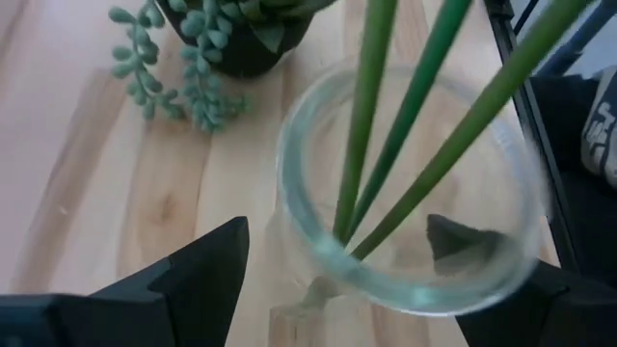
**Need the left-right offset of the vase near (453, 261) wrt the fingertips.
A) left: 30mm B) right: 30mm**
B

